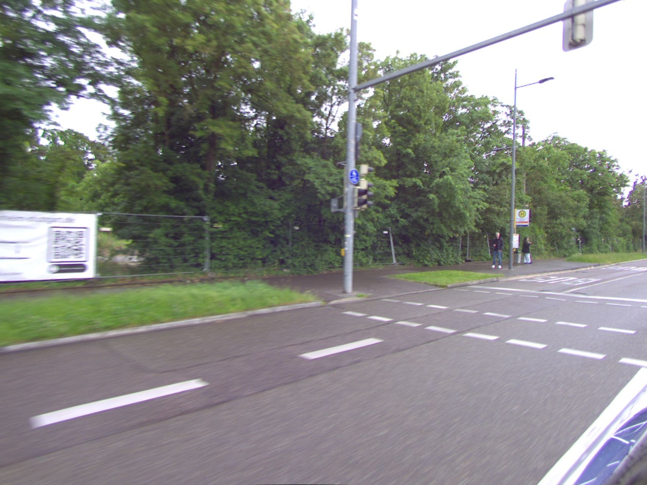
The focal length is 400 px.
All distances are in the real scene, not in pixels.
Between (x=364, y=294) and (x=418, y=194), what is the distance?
13.3 meters

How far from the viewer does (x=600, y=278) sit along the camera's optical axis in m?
18.1

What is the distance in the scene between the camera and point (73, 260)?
10.6m

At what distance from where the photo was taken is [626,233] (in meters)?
59.2

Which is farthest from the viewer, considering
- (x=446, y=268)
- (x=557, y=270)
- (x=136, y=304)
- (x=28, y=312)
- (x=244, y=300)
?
(x=557, y=270)

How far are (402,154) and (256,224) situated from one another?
10.1 meters

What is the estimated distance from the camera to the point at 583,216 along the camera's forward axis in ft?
148

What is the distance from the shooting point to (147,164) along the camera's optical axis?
42.0 ft

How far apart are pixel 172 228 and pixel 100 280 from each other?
8.87 ft

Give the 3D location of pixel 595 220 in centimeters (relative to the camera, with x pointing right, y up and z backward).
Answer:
(2903, 229, -4462)

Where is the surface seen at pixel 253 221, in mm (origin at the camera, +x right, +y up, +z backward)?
(-2594, 737, -14675)

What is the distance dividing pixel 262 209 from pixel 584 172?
4415 cm

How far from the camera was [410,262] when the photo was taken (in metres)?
21.7

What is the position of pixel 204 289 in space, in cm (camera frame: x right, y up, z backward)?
(-262, -99, -866)

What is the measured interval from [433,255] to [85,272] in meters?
17.3

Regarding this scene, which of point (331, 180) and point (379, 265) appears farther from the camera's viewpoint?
point (379, 265)

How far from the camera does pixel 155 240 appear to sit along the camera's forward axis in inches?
500

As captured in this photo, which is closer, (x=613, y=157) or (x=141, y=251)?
(x=141, y=251)

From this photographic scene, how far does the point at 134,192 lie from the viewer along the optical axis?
44.2 feet

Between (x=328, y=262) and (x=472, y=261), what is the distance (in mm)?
12313

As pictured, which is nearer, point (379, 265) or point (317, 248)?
point (317, 248)

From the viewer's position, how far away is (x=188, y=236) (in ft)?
42.7

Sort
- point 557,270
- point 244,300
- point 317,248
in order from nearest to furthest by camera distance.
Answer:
1. point 244,300
2. point 317,248
3. point 557,270
